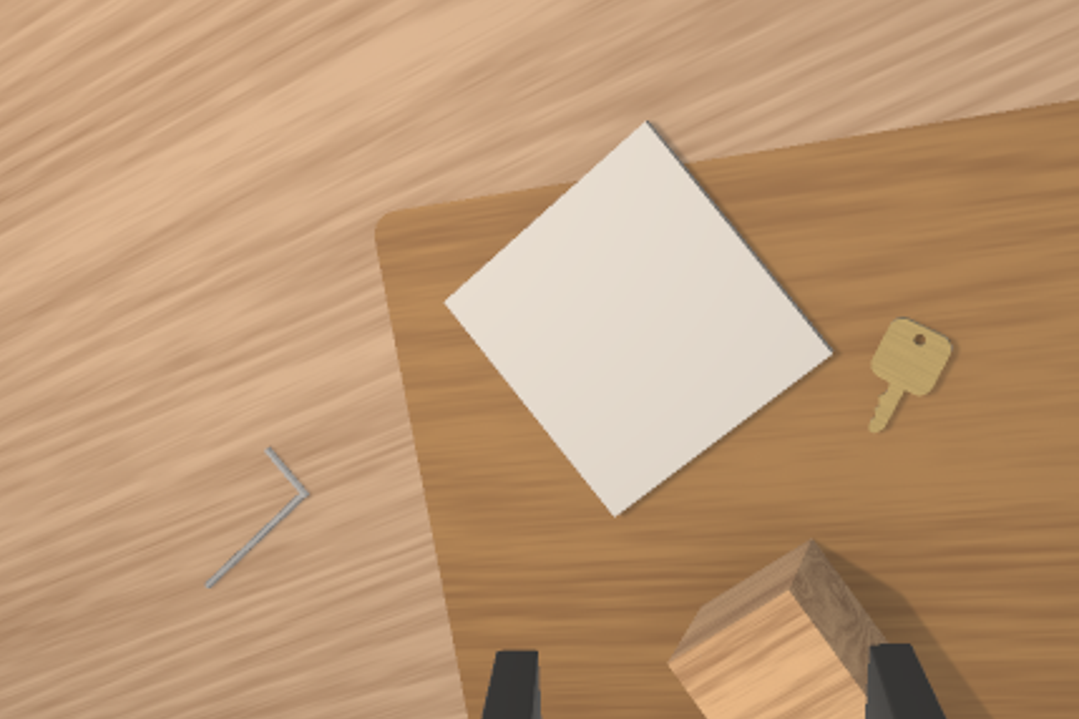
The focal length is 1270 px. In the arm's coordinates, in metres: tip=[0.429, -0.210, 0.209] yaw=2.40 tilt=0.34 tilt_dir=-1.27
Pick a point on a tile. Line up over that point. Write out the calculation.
Tile: pixel (637, 320)
Where the gripper would land: (893, 318)
Offset right in the picture: about -0.088 m
Offset up in the picture: about -0.002 m
Picture right, in the arm's axes = (cos(yaw), sin(yaw)) = (cos(2.40), sin(2.40)) = (-0.737, 0.675)
Picture up, in the arm's axes = (-sin(yaw), cos(yaw)) = (-0.675, -0.737)
Move = offset right * picture right + offset up * picture up = -0.088 * (-0.737, 0.675) + (-0.002) * (-0.675, -0.737) = (0.066, -0.058) m
Target = tip + move = (0.429, -0.210) + (0.066, -0.058) = (0.495, -0.268) m
Distance to move = sqrt(0.066^2 + (-0.058)^2) = 0.088 m
Lined up to begin with (within 0.02 m)? 0.088 >= 0.02, so no
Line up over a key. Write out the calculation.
Key: pixel (906, 365)
Where the gripper would land: (893, 318)
Offset right in the picture: about 0.005 m
Offset up in the picture: about -0.014 m
Picture right, in the arm's axes = (cos(yaw), sin(yaw)) = (cos(2.40), sin(2.40)) = (-0.737, 0.675)
Picture up, in the arm's axes = (-sin(yaw), cos(yaw)) = (-0.675, -0.737)
Move = offset right * picture right + offset up * picture up = 0.005 * (-0.737, 0.675) + (-0.014) * (-0.675, -0.737) = (0.006, 0.014) m
Target = tip + move = (0.429, -0.210) + (0.006, 0.014) = (0.435, -0.196) m
Distance to move = sqrt(0.006^2 + 0.014^2) = 0.015 m
Lined up to begin with (within 0.02 m)? 0.015 < 0.02, so yes
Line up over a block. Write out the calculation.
Block: pixel (780, 662)
Where the gripper would land: (893, 318)
Offset right in the picture: about -0.029 m
Offset up in the picture: about -0.104 m
Picture right, in the arm's axes = (cos(yaw), sin(yaw)) = (cos(2.40), sin(2.40)) = (-0.737, 0.675)
Picture up, in the arm's axes = (-sin(yaw), cos(yaw)) = (-0.675, -0.737)
Move = offset right * picture right + offset up * picture up = -0.029 * (-0.737, 0.675) + (-0.104) * (-0.675, -0.737) = (0.092, 0.057) m
Target = tip + move = (0.429, -0.210) + (0.092, 0.057) = (0.521, -0.153) m
Distance to move = sqrt(0.092^2 + 0.057^2) = 0.108 m
Lined up to begin with (within 0.02 m)? 0.108 >= 0.02, so no
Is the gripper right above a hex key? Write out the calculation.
Hex key: pixel (282, 514)
Where the gripper would land: (893, 318)
Offset right in the picture: about -0.239 m
Offset up in the picture: about -0.086 m
Picture right, in the arm's axes = (cos(yaw), sin(yaw)) = (cos(2.40), sin(2.40)) = (-0.737, 0.675)
Picture up, in the arm's axes = (-sin(yaw), cos(yaw)) = (-0.675, -0.737)
Move = offset right * picture right + offset up * picture up = -0.239 * (-0.737, 0.675) + (-0.086) * (-0.675, -0.737) = (0.234, -0.098) m
Target = tip + move = (0.429, -0.210) + (0.234, -0.098) = (0.663, -0.308) m
Distance to move = sqrt(0.234^2 + (-0.098)^2) = 0.254 m
Lined up (within 0.02 m)? 0.254 >= 0.02, so no
